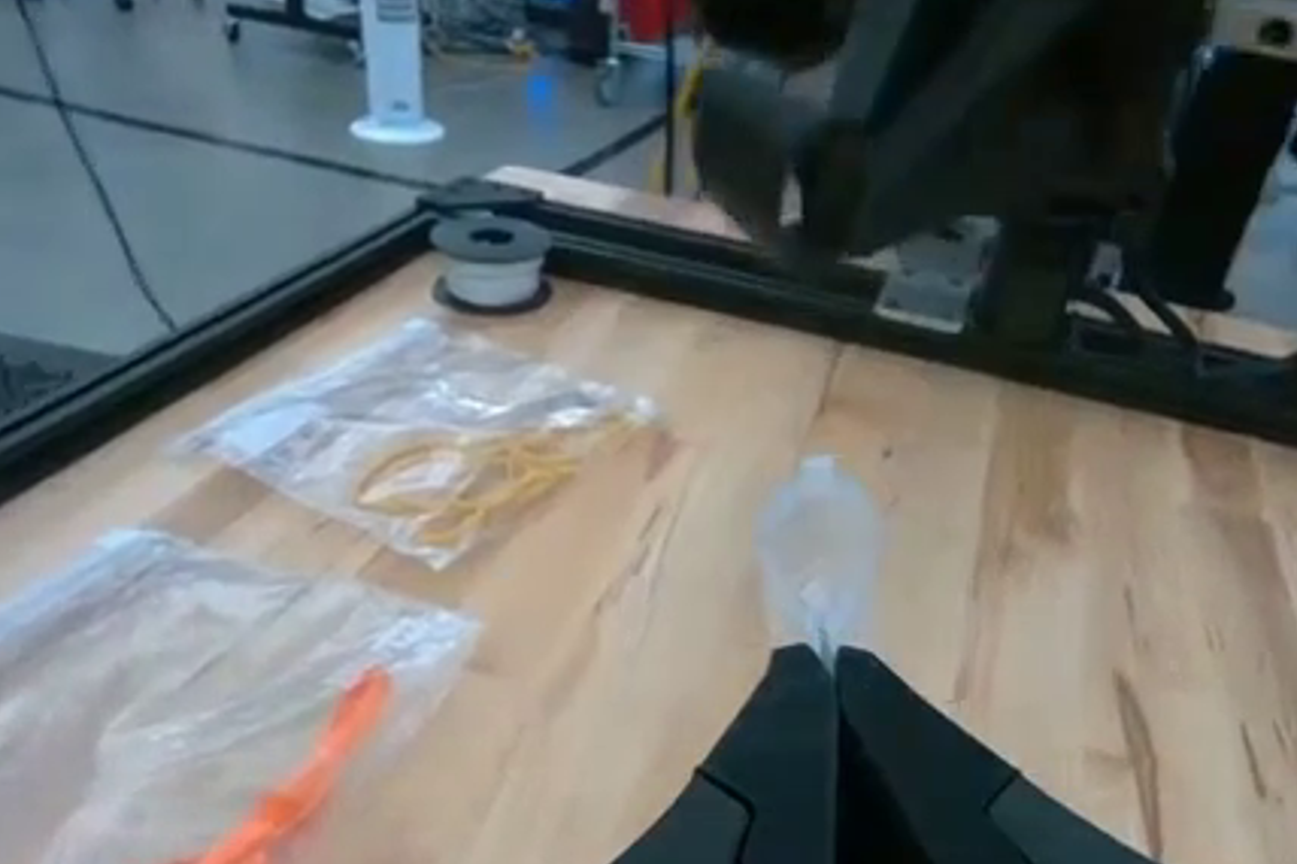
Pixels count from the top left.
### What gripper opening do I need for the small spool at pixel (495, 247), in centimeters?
5.2 cm

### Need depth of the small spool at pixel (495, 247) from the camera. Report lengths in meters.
0.557 m

